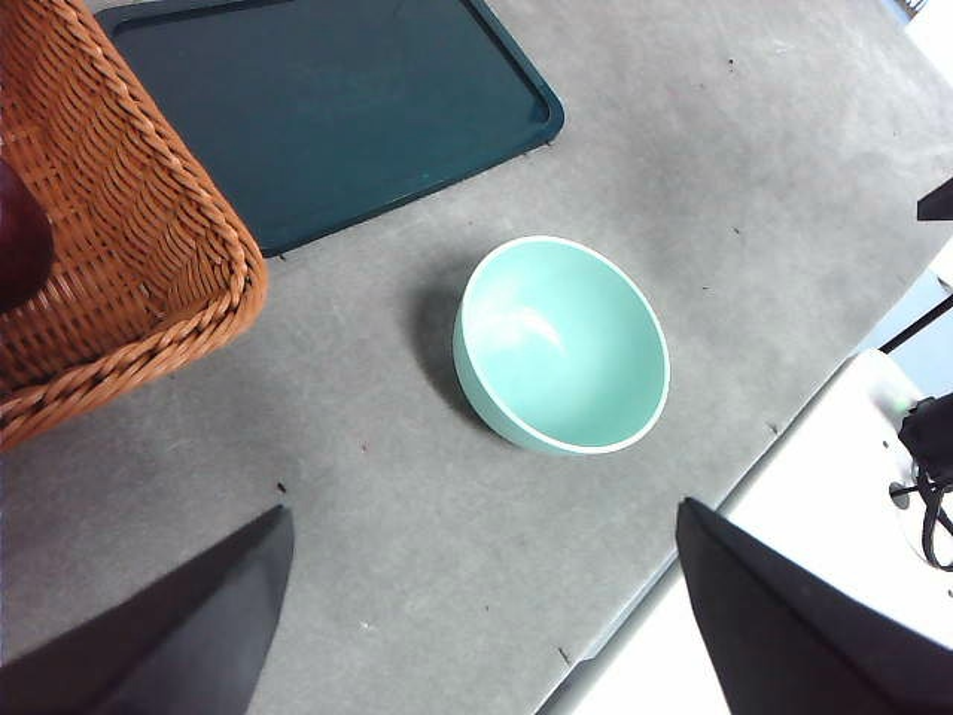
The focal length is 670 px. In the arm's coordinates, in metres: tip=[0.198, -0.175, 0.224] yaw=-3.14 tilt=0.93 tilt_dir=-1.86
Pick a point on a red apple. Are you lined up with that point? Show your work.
Red apple: at (24, 224)
Where the gripper would land, going straight down: (319, 652)
Error right in the picture ≈ -0.138 m
Error up in the picture ≈ 0.136 m
Picture right, in the arm's axes = (cos(yaw), sin(yaw)) = (cos(-3.14), sin(-3.14)) = (-1.000, -0.002)
Picture up, in the arm's axes = (-sin(yaw), cos(yaw)) = (0.002, -1.000)
Move = error right × picture right + error up × picture up = -0.138 × (-1.000, -0.002) + 0.136 × (0.002, -1.000) = (0.138, -0.136) m
New position = tip + move = (0.198, -0.175) + (0.138, -0.136) = (0.336, -0.311) m
Length of the move = √(0.138² + (-0.136)²) = 0.194 m
Lined up (within 0.02 m)? 0.194 ≥ 0.02, so no
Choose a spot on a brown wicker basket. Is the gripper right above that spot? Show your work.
Brown wicker basket: at (160, 279)
Where the gripper would land, going straight down: (319, 652)
Error right in the picture ≈ -0.094 m
Error up in the picture ≈ 0.147 m
Picture right, in the arm's axes = (cos(yaw), sin(yaw)) = (cos(-3.14), sin(-3.14)) = (-1.000, -0.002)
Picture up, in the arm's axes = (-sin(yaw), cos(yaw)) = (0.002, -1.000)
Move = error right × picture right + error up × picture up = -0.094 × (-1.000, -0.002) + 0.147 × (0.002, -1.000) = (0.094, -0.147) m
New position = tip + move = (0.198, -0.175) + (0.094, -0.147) = (0.292, -0.322) m
Length of the move = √(0.094² + (-0.147)²) = 0.174 m
Lined up (within 0.02 m)? 0.174 ≥ 0.02, so no
